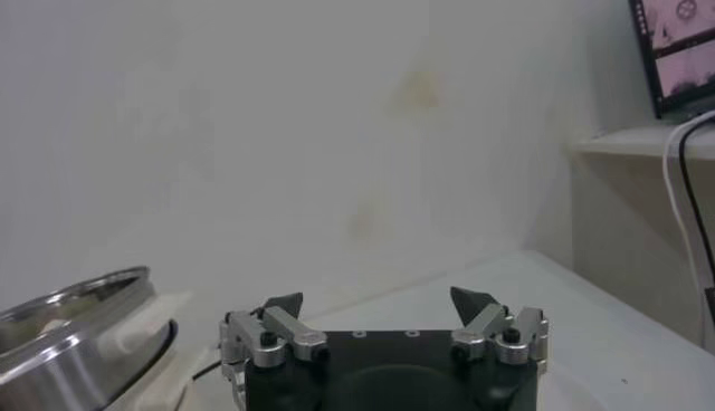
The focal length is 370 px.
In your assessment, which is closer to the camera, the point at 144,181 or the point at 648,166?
the point at 144,181

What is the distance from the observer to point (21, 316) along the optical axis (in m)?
0.441

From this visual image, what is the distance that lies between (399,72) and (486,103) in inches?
6.12

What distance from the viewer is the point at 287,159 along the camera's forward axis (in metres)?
0.603

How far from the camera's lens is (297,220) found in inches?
24.54

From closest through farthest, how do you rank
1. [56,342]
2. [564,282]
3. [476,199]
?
[56,342], [564,282], [476,199]

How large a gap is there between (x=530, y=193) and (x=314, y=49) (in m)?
0.438

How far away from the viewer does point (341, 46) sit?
577 mm

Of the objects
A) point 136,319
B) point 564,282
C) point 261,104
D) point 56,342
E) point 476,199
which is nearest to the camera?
point 56,342

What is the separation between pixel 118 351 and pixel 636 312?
0.520 metres

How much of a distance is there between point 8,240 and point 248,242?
387mm

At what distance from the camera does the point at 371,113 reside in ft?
1.971

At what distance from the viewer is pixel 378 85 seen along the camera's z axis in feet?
1.947

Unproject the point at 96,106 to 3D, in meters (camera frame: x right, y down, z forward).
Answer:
(-0.408, -0.159, 0.565)

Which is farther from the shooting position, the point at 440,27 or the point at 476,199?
the point at 476,199

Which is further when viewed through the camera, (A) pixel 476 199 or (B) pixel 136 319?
(A) pixel 476 199

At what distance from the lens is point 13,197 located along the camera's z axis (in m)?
0.588

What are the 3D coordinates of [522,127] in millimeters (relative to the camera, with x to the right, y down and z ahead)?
(273, -139, 628)

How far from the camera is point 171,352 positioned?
0.358 m

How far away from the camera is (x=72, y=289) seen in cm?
45.2

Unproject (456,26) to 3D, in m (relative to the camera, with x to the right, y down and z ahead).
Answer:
(0.151, -0.292, 0.587)

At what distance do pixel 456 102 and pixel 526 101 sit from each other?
0.122 metres

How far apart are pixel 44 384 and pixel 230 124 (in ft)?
1.365
